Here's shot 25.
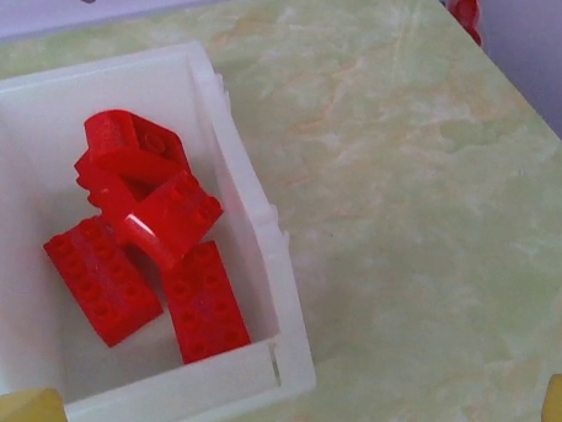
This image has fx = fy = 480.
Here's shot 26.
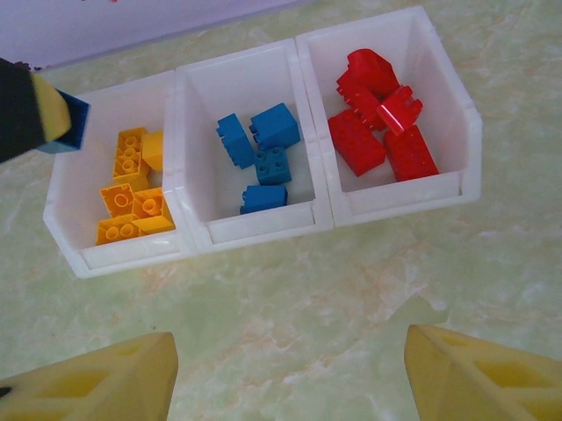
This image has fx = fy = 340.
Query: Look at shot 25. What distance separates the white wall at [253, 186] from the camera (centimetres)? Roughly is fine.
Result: 20
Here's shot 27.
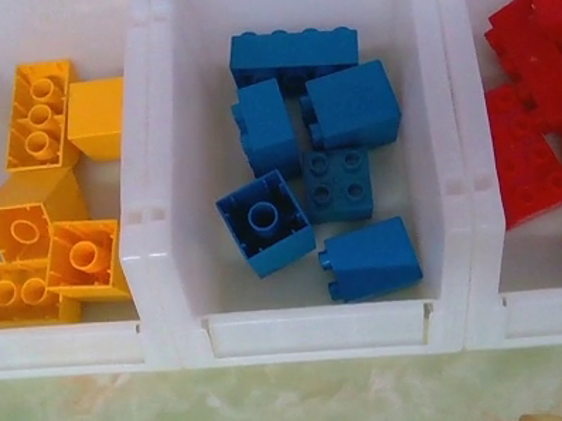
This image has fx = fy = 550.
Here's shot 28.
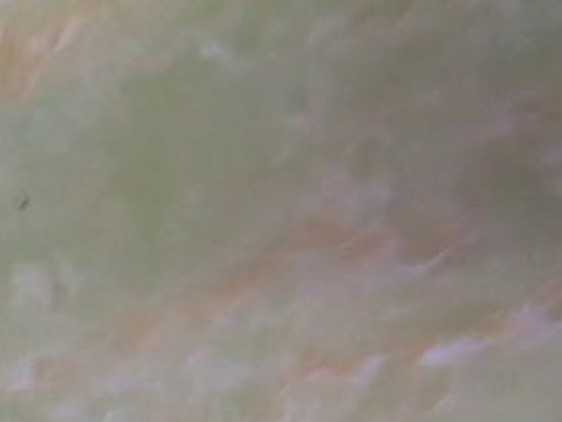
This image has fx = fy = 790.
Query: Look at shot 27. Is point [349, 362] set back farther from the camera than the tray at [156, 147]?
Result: Yes
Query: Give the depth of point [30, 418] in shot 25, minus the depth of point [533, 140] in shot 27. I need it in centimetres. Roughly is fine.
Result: -17
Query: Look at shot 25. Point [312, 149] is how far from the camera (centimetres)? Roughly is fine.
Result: 32
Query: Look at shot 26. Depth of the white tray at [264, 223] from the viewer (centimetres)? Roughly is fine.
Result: 29
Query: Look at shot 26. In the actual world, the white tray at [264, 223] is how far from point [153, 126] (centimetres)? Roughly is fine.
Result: 20
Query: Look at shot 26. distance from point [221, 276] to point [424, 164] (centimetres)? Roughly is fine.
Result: 21
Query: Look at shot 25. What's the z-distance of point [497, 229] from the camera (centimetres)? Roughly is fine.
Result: 28
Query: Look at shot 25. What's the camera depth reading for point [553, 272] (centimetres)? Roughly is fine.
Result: 26
